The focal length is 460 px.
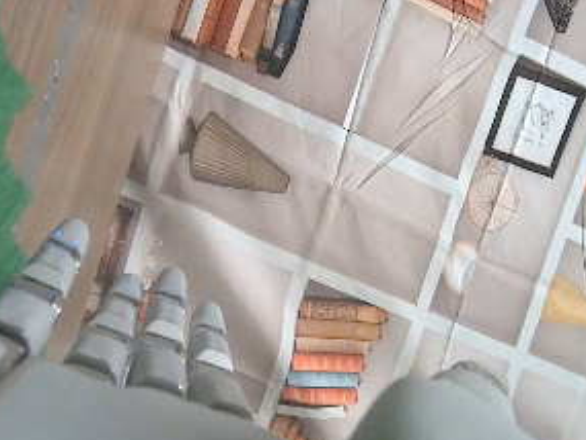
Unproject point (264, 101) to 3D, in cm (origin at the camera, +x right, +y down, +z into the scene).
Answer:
(-3.8, -12.4, 55.0)

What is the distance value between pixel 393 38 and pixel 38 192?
1.510 feet

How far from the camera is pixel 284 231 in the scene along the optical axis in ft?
1.800

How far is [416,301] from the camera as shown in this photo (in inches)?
22.81

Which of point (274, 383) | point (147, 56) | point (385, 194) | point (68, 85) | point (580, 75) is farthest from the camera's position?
point (580, 75)

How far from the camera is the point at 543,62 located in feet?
2.060

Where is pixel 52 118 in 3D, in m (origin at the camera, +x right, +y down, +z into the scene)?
(-0.137, -0.053, 0.248)

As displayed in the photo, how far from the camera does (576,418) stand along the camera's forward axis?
2.032 ft

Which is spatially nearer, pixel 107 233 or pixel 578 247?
pixel 107 233

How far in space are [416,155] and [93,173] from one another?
382 mm

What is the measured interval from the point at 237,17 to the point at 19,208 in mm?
403

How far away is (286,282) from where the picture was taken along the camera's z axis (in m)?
0.545

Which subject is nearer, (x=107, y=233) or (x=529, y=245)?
(x=107, y=233)

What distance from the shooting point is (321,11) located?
570mm

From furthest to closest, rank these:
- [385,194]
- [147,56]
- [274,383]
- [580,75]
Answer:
1. [580,75]
2. [385,194]
3. [274,383]
4. [147,56]

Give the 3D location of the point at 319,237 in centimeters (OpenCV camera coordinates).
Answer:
(2.8, 2.1, 55.7)

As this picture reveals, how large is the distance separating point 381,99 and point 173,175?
0.258 m

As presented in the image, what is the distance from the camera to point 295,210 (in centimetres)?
55.2

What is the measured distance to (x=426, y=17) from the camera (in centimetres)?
59.8

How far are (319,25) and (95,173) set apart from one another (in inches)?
12.80

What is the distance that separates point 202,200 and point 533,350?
444 millimetres

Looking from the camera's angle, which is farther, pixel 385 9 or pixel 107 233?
pixel 385 9

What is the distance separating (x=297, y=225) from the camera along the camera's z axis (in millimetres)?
552
